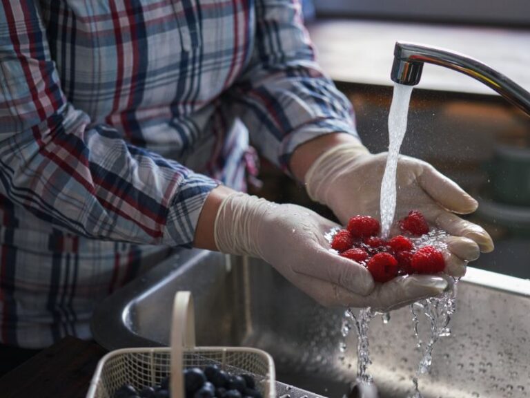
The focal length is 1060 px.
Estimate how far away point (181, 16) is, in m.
0.982
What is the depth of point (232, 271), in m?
1.093
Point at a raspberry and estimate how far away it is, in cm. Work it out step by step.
Position in the image: (428, 260)
Opposite edges: (410, 261), (443, 260)
Size in pixels = √((443 − 410)² + (261 − 260)²) = 33 px
Actual size ≈ 2.5 cm
Distance = focal length × actual size / size in pixels = 1060 × 2.5 / 33 = 80.3 cm
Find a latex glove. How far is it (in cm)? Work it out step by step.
Position in the image: (310, 255)
Opposite edges: (219, 211), (436, 294)
Size in pixels = √((436 − 219)² + (294 − 211)²) = 232 px
Actual size ≈ 18.7 cm
Distance = focal length × actual size / size in pixels = 1060 × 18.7 / 232 = 85.4 cm
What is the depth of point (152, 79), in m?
0.981
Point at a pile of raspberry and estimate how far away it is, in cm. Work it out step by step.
Position in the image: (390, 249)
Opposite edges: (332, 238), (443, 257)
Size in pixels = √((443 − 332)² + (257 − 238)²) = 113 px
Actual size ≈ 9.0 cm
Distance = focal length × actual size / size in pixels = 1060 × 9.0 / 113 = 84.4 cm
